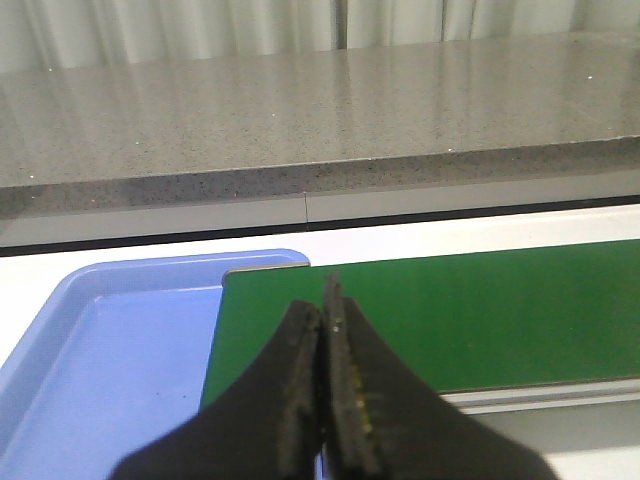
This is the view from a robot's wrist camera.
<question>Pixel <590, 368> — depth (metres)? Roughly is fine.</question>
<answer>Approx. 0.32 m</answer>
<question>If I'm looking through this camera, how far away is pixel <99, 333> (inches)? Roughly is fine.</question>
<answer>Approx. 19 in</answer>
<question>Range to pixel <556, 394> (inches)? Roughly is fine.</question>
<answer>Approx. 13 in</answer>
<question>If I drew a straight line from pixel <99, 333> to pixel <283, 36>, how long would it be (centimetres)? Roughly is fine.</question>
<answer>Approx. 85 cm</answer>
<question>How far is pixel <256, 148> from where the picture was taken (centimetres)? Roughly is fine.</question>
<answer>Approx. 63 cm</answer>
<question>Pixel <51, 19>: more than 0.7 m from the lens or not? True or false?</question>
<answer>True</answer>
